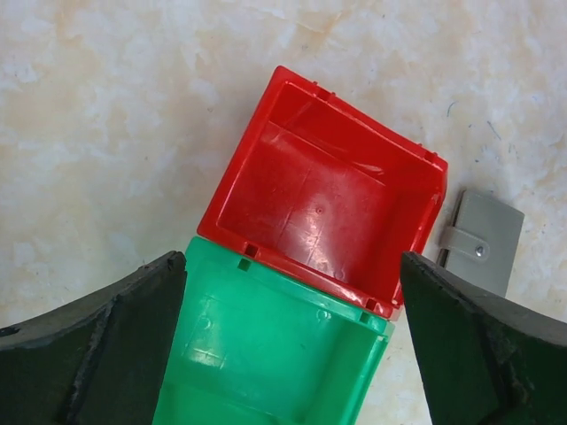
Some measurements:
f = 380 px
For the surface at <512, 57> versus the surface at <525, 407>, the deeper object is the surface at <512, 57>.
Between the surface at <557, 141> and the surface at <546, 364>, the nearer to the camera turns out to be the surface at <546, 364>.
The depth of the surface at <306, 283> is 244 millimetres.
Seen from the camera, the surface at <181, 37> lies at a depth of 306 millimetres.
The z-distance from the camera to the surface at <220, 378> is 305 millimetres.
